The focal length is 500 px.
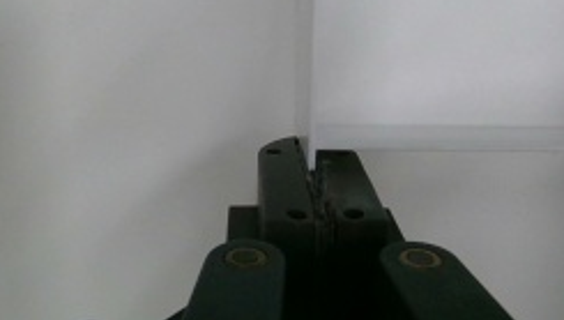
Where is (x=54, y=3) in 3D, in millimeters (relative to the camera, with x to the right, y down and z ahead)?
(-79, -54, 168)

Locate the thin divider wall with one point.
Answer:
(509,136)

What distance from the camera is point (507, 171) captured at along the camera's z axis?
182 mm

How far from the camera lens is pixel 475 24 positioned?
0.171 m

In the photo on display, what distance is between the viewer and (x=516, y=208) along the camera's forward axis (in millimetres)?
184

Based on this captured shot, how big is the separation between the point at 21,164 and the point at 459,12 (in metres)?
0.163

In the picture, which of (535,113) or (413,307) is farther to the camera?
(535,113)

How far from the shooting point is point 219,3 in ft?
0.557

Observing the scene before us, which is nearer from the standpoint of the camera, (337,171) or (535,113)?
(337,171)

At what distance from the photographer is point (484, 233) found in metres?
0.185

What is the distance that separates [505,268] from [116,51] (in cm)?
16.1

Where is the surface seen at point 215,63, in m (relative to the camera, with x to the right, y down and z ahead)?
(-0.023, -0.034, 0.173)

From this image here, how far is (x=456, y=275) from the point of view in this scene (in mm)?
72

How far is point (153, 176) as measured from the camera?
0.588 ft

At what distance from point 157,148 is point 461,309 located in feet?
0.438

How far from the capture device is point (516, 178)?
0.182 meters

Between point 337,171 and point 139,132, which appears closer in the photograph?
point 337,171

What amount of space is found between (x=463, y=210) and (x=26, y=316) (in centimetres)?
16.9
